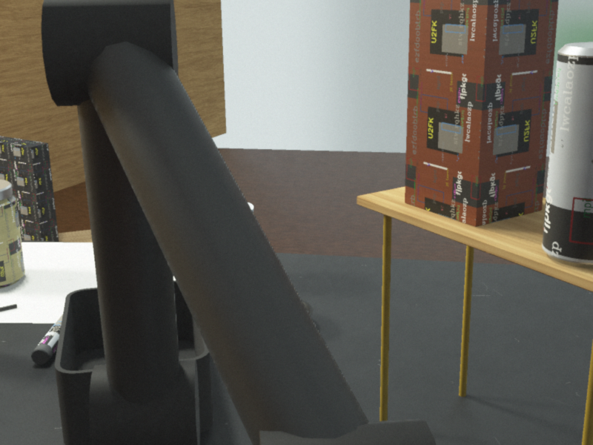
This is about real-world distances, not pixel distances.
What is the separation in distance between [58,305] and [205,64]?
5023mm

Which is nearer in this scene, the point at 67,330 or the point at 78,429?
the point at 78,429

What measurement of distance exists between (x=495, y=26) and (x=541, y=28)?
0.153 feet

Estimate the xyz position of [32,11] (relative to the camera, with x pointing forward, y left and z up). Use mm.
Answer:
(4299, 1410, 1128)

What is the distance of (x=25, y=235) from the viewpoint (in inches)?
84.17

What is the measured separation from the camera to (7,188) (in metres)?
1.03

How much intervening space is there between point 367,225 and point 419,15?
3.34 metres

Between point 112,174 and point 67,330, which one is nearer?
point 112,174

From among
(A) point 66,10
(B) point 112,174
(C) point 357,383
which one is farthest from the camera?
(C) point 357,383

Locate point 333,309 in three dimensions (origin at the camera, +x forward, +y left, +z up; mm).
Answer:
(963, -44, -104)

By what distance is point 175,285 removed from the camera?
0.86 metres

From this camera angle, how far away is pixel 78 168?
477.0 cm

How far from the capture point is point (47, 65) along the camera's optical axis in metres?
0.42

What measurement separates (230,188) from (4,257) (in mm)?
739

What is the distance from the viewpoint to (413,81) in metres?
0.61

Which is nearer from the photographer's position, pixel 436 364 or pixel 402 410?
pixel 402 410

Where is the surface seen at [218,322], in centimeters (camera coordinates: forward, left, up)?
(34.3, 3.3, -4.3)

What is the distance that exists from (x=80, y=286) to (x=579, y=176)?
72.9 centimetres

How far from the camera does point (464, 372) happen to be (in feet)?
2.48

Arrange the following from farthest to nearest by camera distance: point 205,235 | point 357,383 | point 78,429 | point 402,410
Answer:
1. point 357,383
2. point 402,410
3. point 78,429
4. point 205,235

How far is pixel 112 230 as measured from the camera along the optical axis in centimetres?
46.5

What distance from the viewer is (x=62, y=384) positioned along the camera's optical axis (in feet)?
2.21

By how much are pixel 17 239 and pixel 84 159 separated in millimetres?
637
